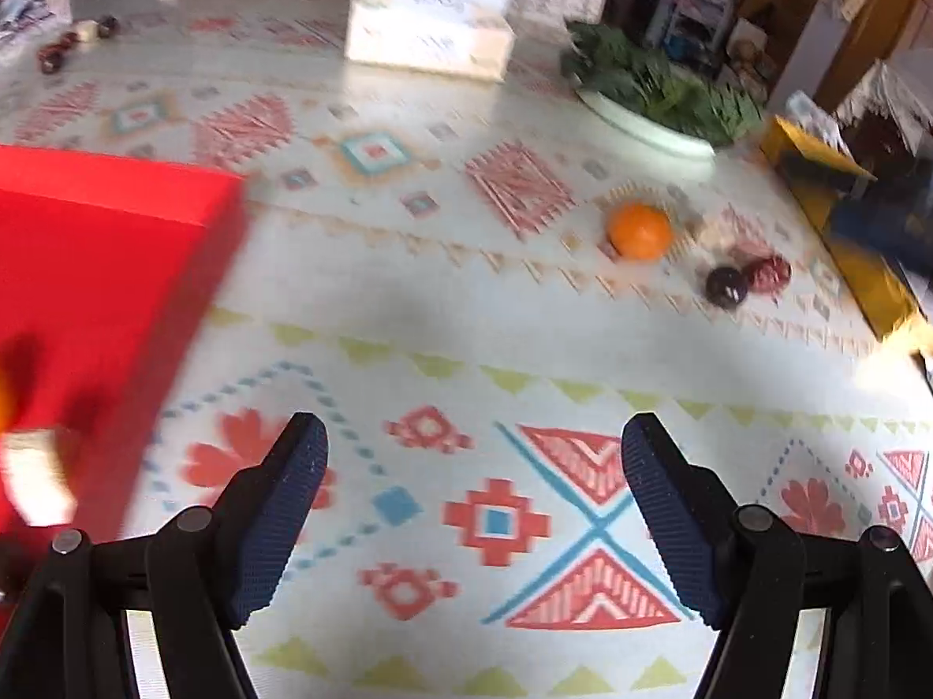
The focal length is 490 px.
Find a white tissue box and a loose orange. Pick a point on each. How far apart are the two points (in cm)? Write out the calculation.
White tissue box: at (431, 27), depth ≈ 35.8 cm
Loose orange: at (640, 230), depth ≈ 25.6 cm
Gap across the image ≈ 22.3 cm
Depth gap = 35.8 - 25.6 = 10.2 cm
Distance = √(gap across the image² + depth gap²) = √(22.3² + 10.2²) = 24.5 cm
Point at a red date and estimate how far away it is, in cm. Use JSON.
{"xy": [769, 270], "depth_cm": 26.9}
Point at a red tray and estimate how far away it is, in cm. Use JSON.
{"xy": [82, 233], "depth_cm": 18.8}
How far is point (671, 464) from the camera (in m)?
0.084
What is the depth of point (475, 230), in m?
0.259
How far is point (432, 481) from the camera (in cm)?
16.2
